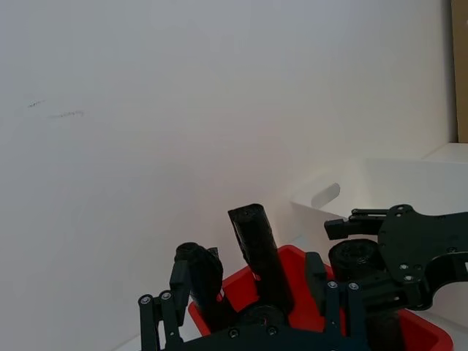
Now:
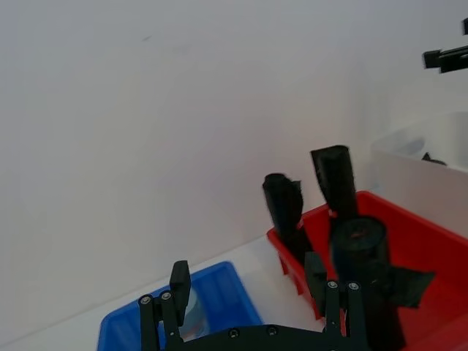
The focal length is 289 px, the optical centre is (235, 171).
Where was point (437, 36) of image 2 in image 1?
[338, 90]
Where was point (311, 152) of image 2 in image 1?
[229, 212]
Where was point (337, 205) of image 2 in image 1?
[258, 268]
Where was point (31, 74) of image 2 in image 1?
out of view
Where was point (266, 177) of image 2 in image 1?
[178, 248]
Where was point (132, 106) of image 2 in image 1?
[21, 179]
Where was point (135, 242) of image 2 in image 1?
[32, 338]
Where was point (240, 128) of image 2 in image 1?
[155, 190]
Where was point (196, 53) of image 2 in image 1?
[97, 117]
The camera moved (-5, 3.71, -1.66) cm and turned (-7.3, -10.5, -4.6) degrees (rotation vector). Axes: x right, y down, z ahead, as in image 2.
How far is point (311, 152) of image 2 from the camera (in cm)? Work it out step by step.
In image 1: (229, 212)
Lens distortion: small
Corrected for the turn = (229, 212) rotated by (7.3, 10.5, 4.6) degrees = (280, 177)
Parallax in x = 280 - 311 = -31 px
Pixels from centre = 280 - 235 = 45 px
Depth = (focal length * move right - pixels from centre * move ahead) / parallax = (289 * (-5) - 45 * (-1.66)) / (-31) = (-1445 - (-74.7)) / (-31) = -1370.3 / (-31) = 44.2 cm
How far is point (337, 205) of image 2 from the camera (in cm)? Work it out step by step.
In image 1: (258, 268)
Lens distortion: small
Corrected for the turn = (258, 268) rotated by (7.3, 10.5, 4.6) degrees = (304, 234)
Parallax in x = 304 - 337 = -33 px
Pixels from centre = 304 - 235 = 69 px
Depth = (focal length * move right - pixels from centre * move ahead) / parallax = (289 * (-5) - 69 * (-1.66)) / (-33) = (-1445 - (-114.54)) / (-33) = -1330.46 / (-33) = 40.3 cm
